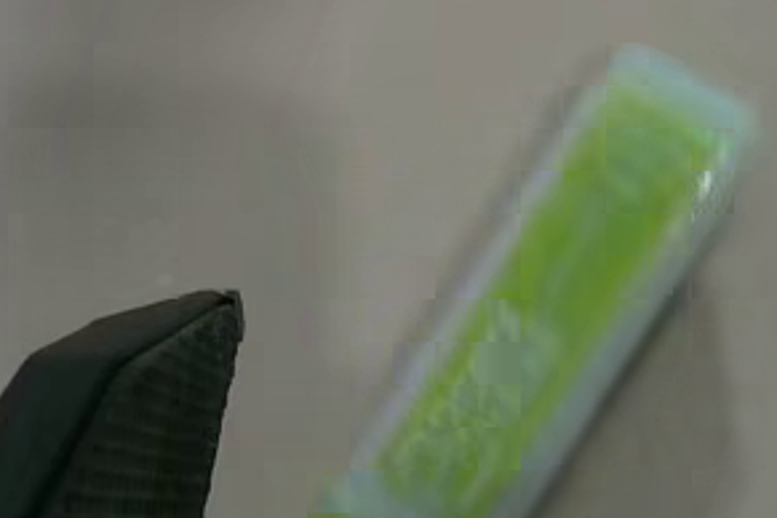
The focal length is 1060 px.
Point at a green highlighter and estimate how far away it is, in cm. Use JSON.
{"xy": [497, 399], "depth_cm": 13.9}
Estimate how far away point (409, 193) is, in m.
0.154
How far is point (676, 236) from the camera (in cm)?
13.6
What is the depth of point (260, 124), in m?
0.162
